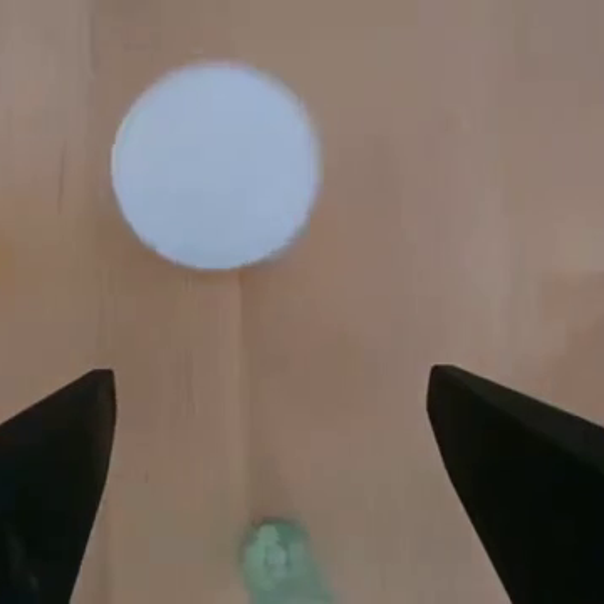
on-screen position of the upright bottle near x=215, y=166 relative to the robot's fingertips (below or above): Above.
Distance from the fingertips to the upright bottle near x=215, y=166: 0.049 metres.
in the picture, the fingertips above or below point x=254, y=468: Above.
